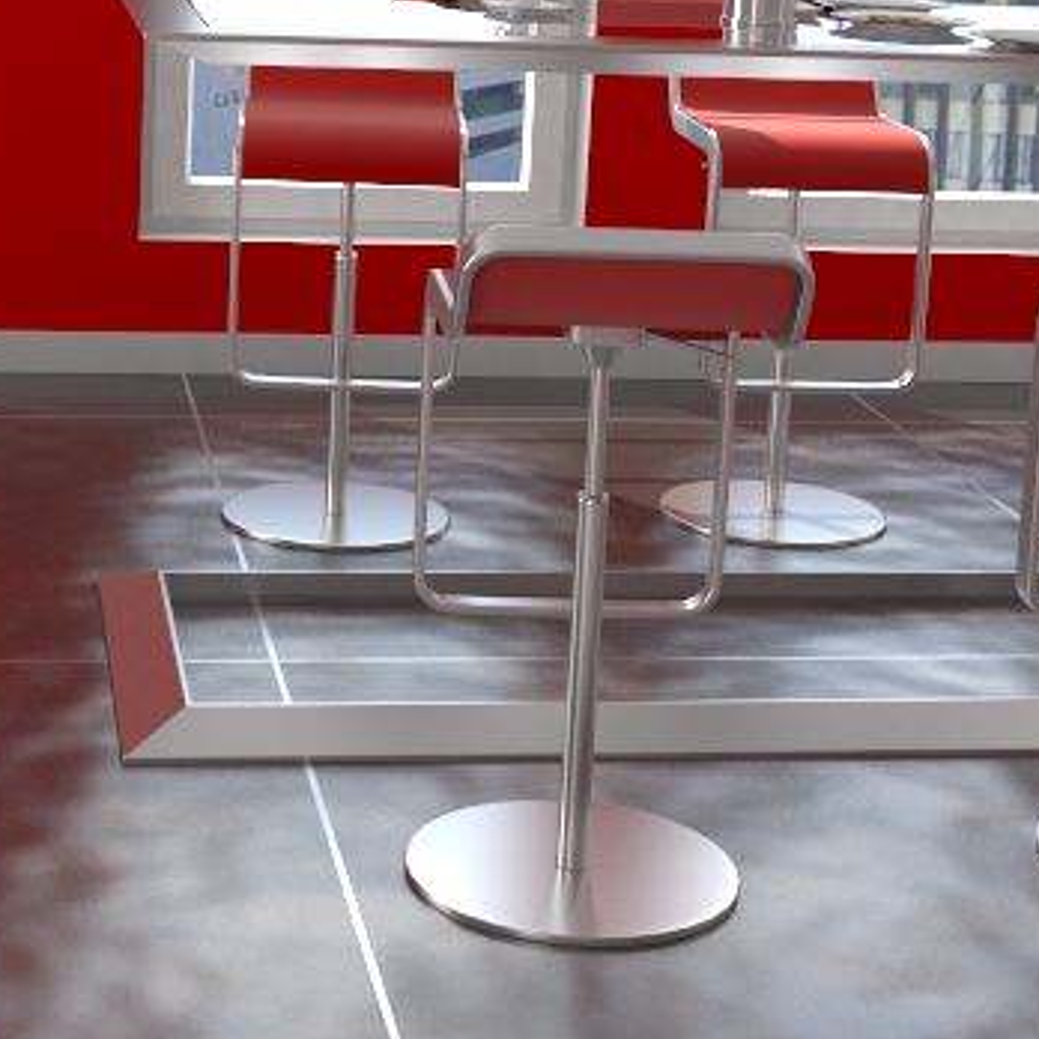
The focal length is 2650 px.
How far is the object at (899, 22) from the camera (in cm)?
394.5
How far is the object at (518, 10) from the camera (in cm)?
393.9
